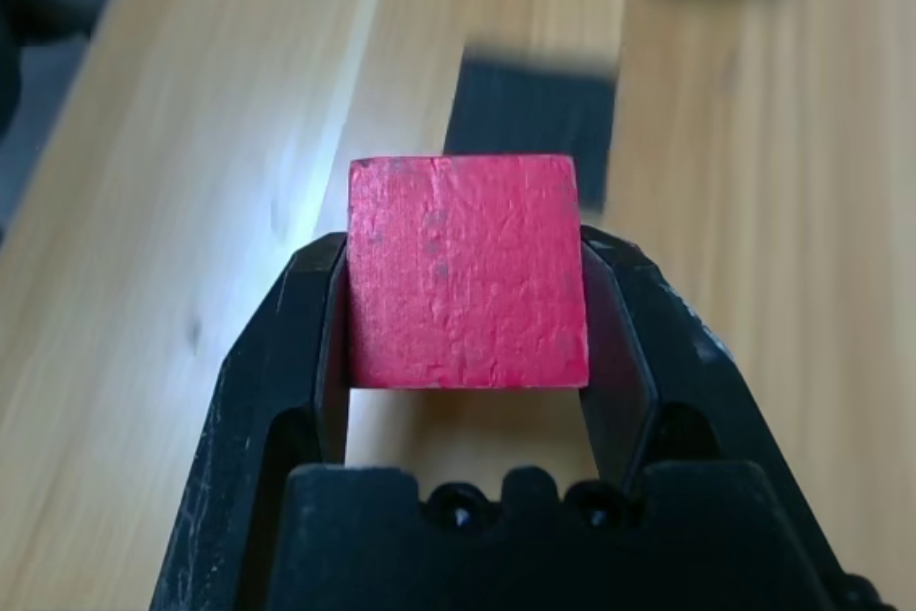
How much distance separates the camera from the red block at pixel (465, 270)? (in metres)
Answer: It's 0.112 m away.
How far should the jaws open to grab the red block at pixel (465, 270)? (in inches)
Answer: Probably around 1.6 in.
